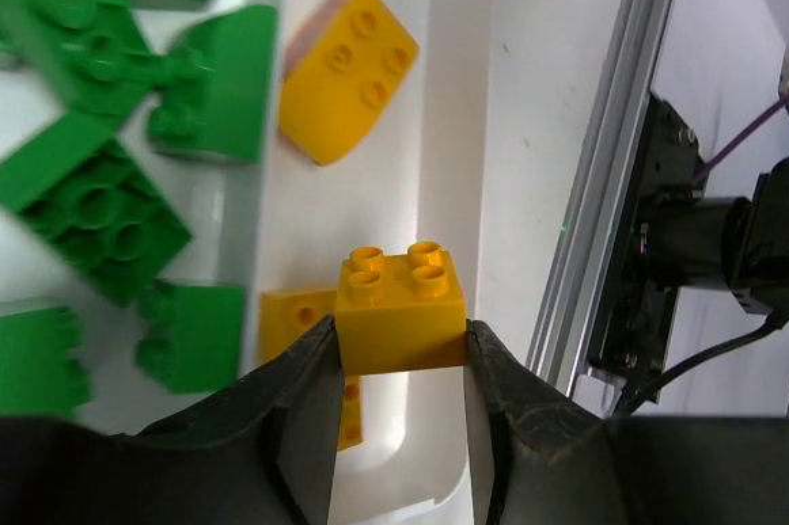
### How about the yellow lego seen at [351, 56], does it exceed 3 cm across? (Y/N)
Y

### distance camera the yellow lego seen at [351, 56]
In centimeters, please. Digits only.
17.7

